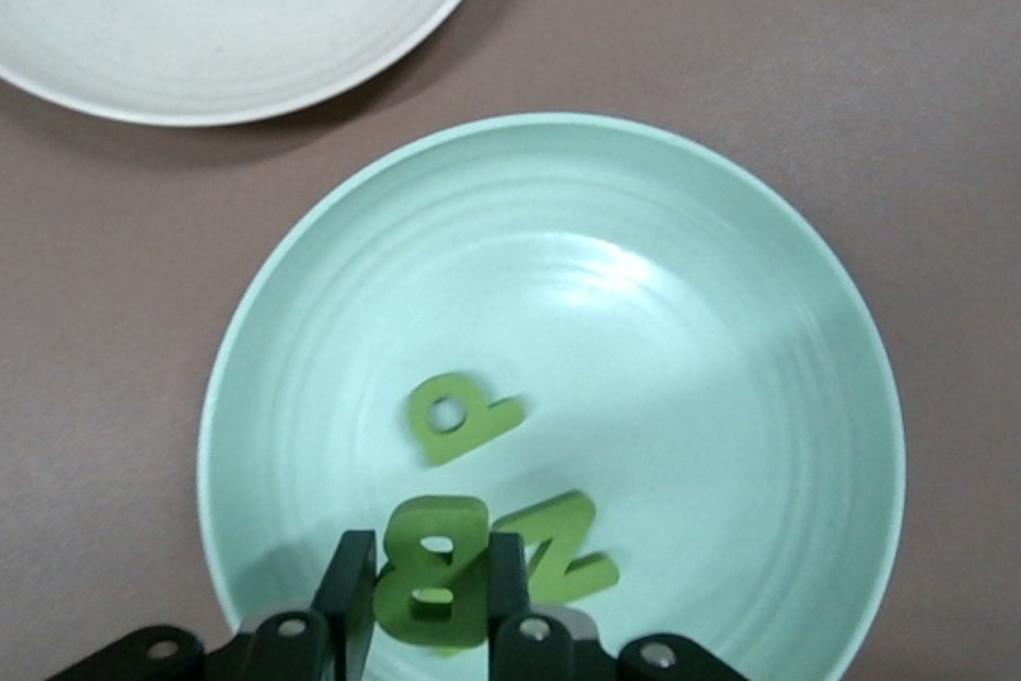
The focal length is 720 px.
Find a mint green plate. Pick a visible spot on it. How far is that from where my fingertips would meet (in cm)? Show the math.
Where the fingertips would meet: at (430, 595), depth ≈ 16.4 cm
Mint green plate: at (587, 264), depth ≈ 22.3 cm
Forward = object depth − fingertip depth = 22.3 − 16.4 = 5.9 cm
Right of the fingertips ≈ 4.5 cm
Down from the fingertips ≈ -8.1 cm
Total distance = √(forward² + right² + down²) = √(5.9² + 4.5² + (-8.1)²) = 11.0 cm
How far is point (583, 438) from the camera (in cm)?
22.2
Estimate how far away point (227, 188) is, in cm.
22.4
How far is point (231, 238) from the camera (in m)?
0.223
